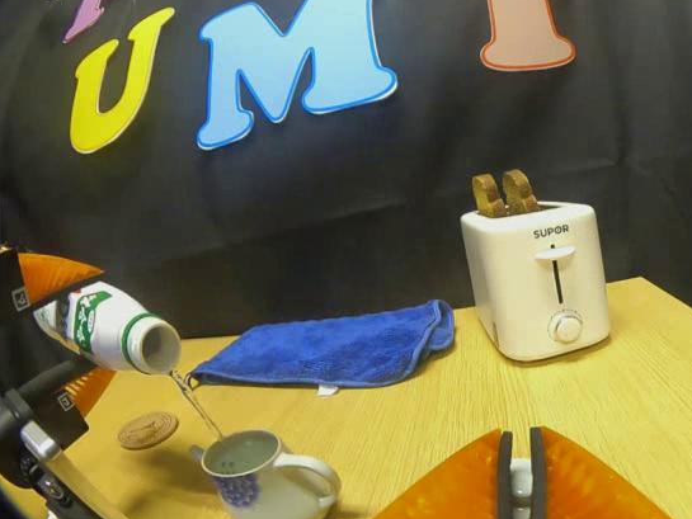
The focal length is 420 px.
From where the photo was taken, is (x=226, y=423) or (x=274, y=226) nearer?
(x=226, y=423)

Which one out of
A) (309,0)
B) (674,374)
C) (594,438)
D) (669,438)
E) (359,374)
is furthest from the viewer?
(309,0)

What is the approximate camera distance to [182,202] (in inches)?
29.24

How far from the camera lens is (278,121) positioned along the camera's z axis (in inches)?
26.02

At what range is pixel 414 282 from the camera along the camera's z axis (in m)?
0.66

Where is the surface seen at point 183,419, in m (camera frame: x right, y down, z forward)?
(-0.220, 0.209, 0.441)

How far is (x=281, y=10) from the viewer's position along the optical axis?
2.068 feet

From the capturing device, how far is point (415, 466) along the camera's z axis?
264 millimetres

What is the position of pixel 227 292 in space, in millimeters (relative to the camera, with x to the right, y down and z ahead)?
(-230, 68, 754)

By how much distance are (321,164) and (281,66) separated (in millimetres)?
221

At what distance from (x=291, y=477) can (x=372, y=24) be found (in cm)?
70.0

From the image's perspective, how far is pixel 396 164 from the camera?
2.055ft

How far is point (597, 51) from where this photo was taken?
51.0 cm

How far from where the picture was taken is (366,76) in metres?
0.61

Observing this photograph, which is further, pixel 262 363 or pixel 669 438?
pixel 262 363

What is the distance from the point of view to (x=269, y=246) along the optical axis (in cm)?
71.0

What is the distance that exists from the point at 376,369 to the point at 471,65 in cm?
53.4

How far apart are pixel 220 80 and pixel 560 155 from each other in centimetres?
63.5

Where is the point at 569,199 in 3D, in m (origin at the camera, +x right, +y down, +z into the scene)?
(0.353, -0.113, 0.572)

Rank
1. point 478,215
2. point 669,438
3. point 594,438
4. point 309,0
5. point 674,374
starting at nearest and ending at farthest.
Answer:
point 669,438 → point 594,438 → point 674,374 → point 478,215 → point 309,0

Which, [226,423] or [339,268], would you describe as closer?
[226,423]

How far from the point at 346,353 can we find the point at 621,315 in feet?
1.13

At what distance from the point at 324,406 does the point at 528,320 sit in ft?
0.78
